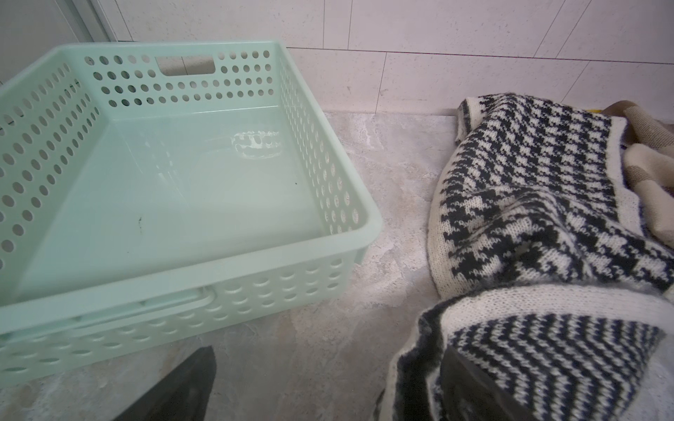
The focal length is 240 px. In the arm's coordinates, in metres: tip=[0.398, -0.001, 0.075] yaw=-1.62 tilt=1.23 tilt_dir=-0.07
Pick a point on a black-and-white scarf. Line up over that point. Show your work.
Black-and-white scarf: at (528, 204)
Going straight down, the gripper lands at: (325, 385)
Gap right in the image ≈ 0.148 m
Gap up in the image ≈ 0.096 m
Image right, in the arm's axes = (cos(yaw), sin(yaw)) = (cos(-1.62), sin(-1.62)) = (-0.049, -0.999)
Image up, in the arm's axes = (-sin(yaw), cos(yaw)) = (0.999, -0.049)
Move = gap right * image right + gap up * image up = 0.148 * (-0.049, -0.999) + 0.096 * (0.999, -0.049) = (0.089, -0.153) m
Target = tip + move = (0.398, -0.001) + (0.089, -0.153) = (0.487, -0.154) m
Length of the move = sqrt(0.089^2 + (-0.153)^2) = 0.177 m
Already lined up (within 0.02 m)? 0.177 >= 0.02, so no
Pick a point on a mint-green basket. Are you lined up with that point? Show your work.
Mint-green basket: at (255, 271)
Going straight down, the gripper lands at: (325, 385)
Gap right in the image ≈ -0.036 m
Gap up in the image ≈ 0.033 m
Image right, in the arm's axes = (cos(yaw), sin(yaw)) = (cos(-1.62), sin(-1.62)) = (-0.049, -0.999)
Image up, in the arm's axes = (-sin(yaw), cos(yaw)) = (0.999, -0.049)
Move = gap right * image right + gap up * image up = -0.036 * (-0.049, -0.999) + 0.033 * (0.999, -0.049) = (0.035, 0.034) m
Target = tip + move = (0.398, -0.001) + (0.035, 0.034) = (0.433, 0.033) m
Length of the move = sqrt(0.035^2 + 0.034^2) = 0.049 m
Lined up (within 0.02 m)? 0.049 >= 0.02, so no
